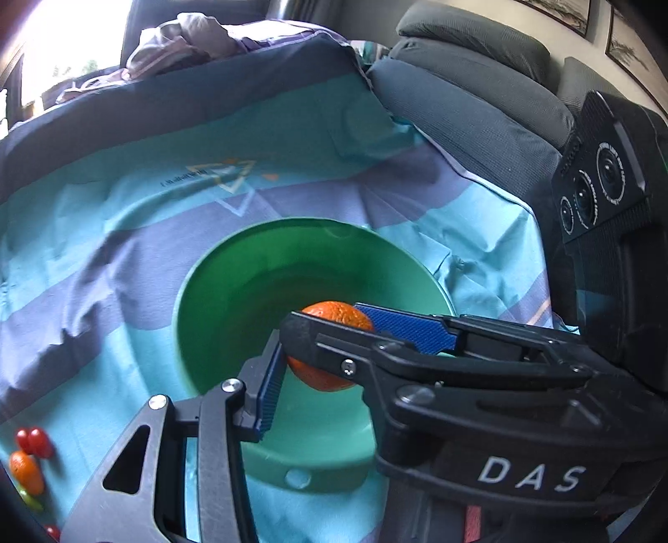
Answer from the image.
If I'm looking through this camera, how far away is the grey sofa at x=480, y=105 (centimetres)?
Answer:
Around 51.2 cm
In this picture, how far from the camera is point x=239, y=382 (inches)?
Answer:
Around 3.0 in
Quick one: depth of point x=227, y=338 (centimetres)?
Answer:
Around 18.7 cm
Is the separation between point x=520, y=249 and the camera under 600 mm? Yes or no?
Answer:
Yes
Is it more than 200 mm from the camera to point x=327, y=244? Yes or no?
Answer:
Yes
